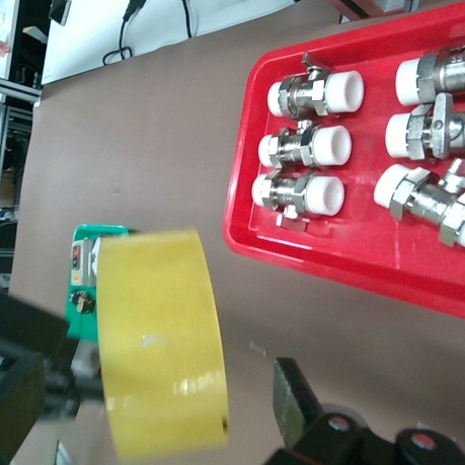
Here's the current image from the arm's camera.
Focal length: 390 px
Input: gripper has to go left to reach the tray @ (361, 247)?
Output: No
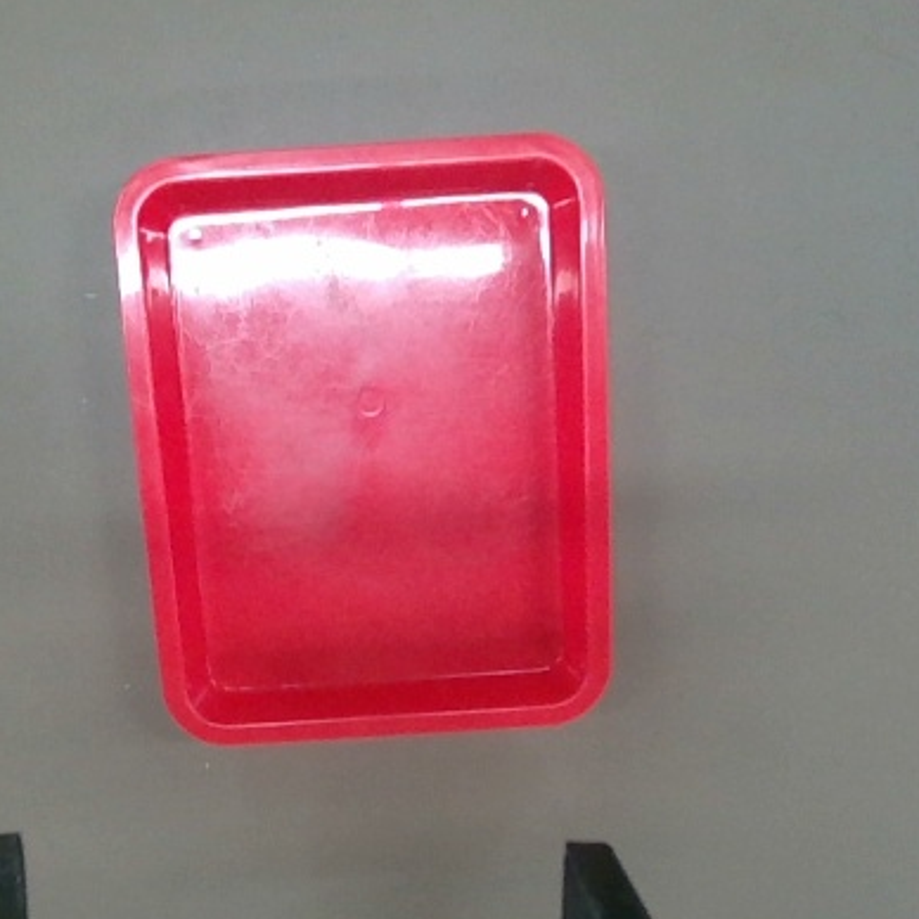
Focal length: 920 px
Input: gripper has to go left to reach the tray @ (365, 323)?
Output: No
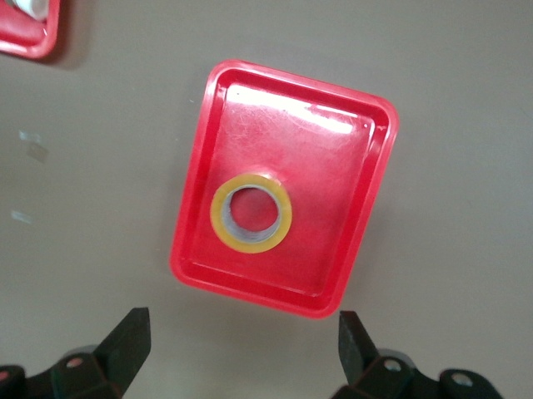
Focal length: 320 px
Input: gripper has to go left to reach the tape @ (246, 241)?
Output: Yes
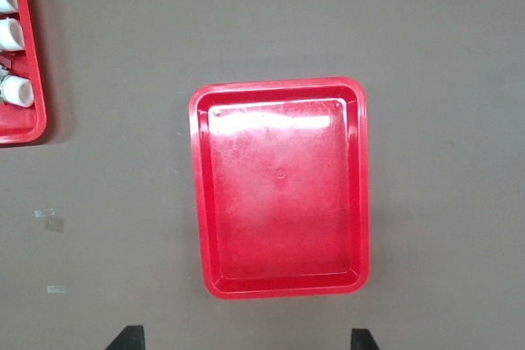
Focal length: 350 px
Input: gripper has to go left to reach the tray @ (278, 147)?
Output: No
